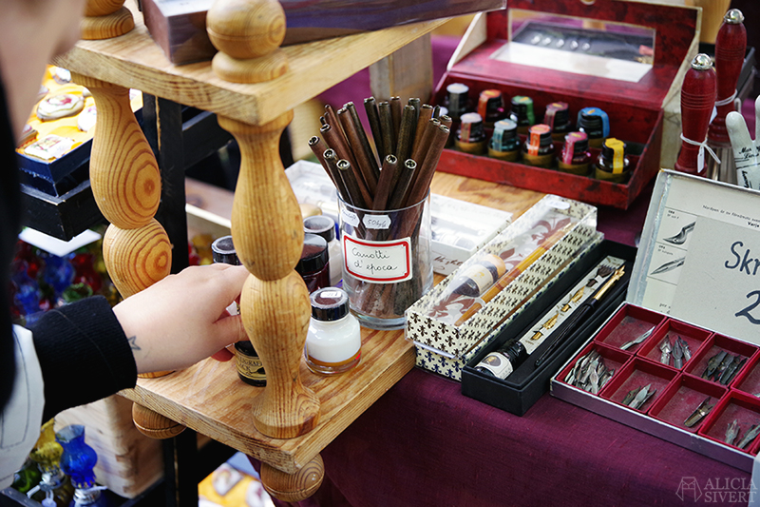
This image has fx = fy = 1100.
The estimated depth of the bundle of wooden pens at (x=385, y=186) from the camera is 85.6 cm.
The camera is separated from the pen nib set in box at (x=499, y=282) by 92.3 cm.
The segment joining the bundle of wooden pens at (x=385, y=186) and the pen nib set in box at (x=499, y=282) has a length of 14.0 cm.
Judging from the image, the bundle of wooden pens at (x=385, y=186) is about 17.1 cm long.
